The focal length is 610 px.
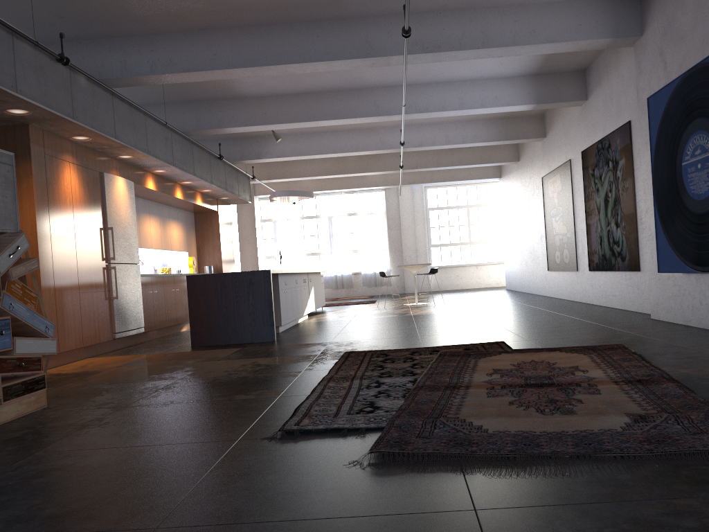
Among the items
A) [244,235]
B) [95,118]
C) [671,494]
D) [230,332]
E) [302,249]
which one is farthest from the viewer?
[302,249]

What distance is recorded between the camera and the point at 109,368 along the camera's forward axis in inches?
257

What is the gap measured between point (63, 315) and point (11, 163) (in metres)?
2.19

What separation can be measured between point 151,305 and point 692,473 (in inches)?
349

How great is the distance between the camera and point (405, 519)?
2047mm

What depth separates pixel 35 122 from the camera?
6703mm

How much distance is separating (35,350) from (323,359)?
255 cm

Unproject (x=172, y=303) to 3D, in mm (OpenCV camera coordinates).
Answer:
(-3602, 408, 10592)

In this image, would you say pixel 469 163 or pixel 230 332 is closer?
pixel 230 332

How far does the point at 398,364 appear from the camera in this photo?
5.28 m

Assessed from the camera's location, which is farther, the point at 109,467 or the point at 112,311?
the point at 112,311

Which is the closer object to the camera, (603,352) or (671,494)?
(671,494)

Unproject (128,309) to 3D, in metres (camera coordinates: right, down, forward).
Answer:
(-3.59, 0.43, 8.73)

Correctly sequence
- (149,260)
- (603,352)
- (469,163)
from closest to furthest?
(603,352)
(149,260)
(469,163)

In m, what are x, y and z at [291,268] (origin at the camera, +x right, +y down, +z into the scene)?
(-3.18, -0.39, 21.78)

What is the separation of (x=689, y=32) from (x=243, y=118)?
6.94 m

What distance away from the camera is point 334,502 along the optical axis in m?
2.24

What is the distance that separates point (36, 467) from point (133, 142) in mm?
6211

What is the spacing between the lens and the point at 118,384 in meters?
5.38

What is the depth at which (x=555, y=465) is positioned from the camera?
8.08 ft

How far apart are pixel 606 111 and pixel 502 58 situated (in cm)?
181

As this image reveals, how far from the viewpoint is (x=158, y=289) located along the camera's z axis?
1006 cm

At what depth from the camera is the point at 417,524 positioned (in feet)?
6.57
